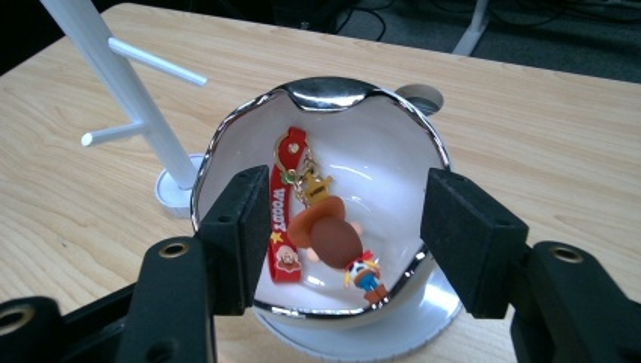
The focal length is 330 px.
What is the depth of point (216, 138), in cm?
18.2
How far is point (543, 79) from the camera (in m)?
0.319
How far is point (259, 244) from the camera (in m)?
0.089
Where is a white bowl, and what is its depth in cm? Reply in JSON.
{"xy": [377, 147], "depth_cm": 20.7}
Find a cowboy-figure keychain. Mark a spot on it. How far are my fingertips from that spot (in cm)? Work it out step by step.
Where the fingertips would meet: at (345, 206), depth ≈ 11.2 cm
Cowboy-figure keychain: at (319, 230), depth ≈ 18.9 cm
Ahead = object depth − fingertip depth = 18.9 − 11.2 = 7.7 cm
Right of the fingertips ≈ -0.9 cm
Down from the fingertips ≈ 2.0 cm
Straight-line distance = √(ahead² + right² + down²) = √(7.7² + (-0.9)² + 2.0²) = 8.0 cm
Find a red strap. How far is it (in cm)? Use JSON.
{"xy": [286, 266], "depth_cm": 19.9}
